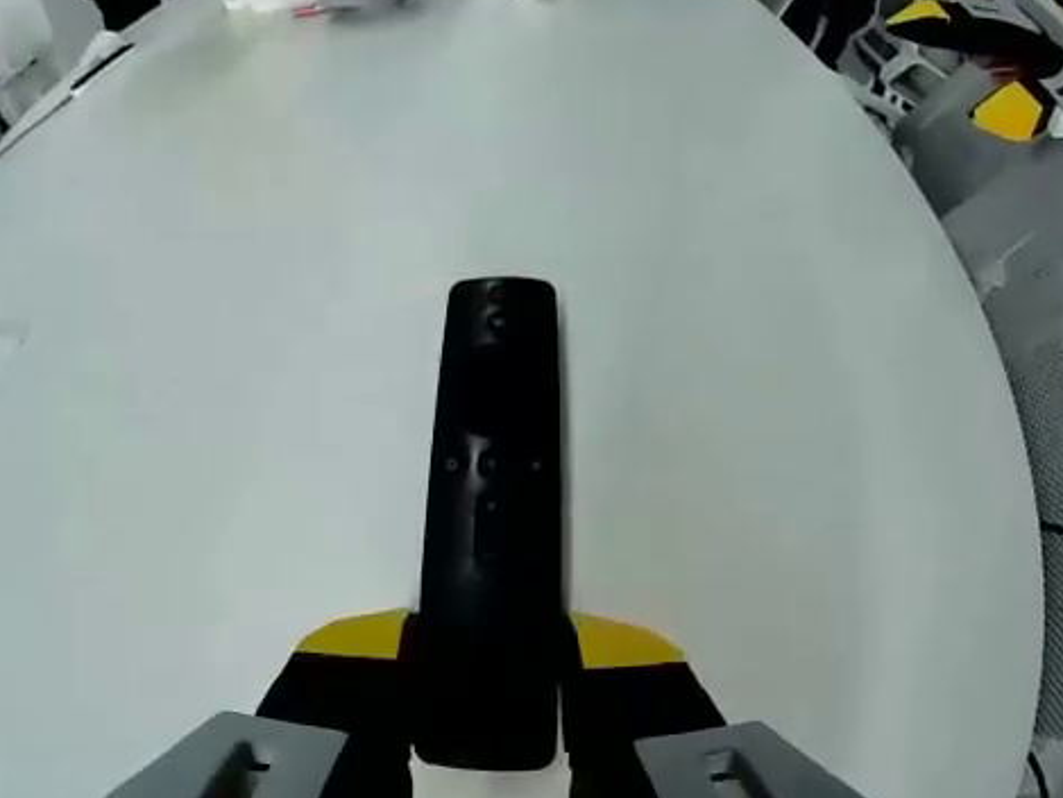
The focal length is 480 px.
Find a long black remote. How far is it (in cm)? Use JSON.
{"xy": [495, 495], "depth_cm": 11.3}
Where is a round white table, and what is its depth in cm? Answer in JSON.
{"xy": [173, 243], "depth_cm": 19.4}
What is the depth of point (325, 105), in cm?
24.5
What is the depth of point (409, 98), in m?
0.24
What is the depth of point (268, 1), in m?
0.36
